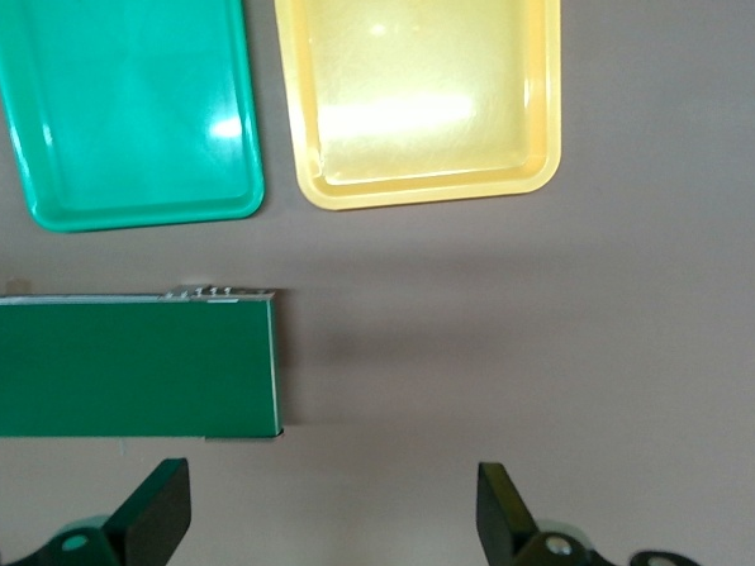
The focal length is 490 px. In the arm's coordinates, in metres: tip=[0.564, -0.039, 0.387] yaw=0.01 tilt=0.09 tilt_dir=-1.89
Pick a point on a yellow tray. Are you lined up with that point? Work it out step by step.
Yellow tray: at (418, 91)
Going straight down, the gripper lands at: (367, 279)
Gap right in the image: about 0.056 m
Gap up in the image: about 0.195 m
Image right, in the arm's axes = (cos(yaw), sin(yaw)) = (cos(0.01), sin(0.01)) = (1.000, 0.010)
Image up, in the arm's axes = (-sin(yaw), cos(yaw)) = (-0.010, 1.000)
Move = gap right * image right + gap up * image up = 0.056 * (1.000, 0.010) + 0.195 * (-0.010, 1.000) = (0.054, 0.196) m
Goal = tip + move = (0.564, -0.039) + (0.054, 0.196) = (0.618, 0.157) m
Length of the move = sqrt(0.054^2 + 0.196^2) = 0.203 m
Lined up (within 0.02 m)? 0.203 >= 0.02, so no
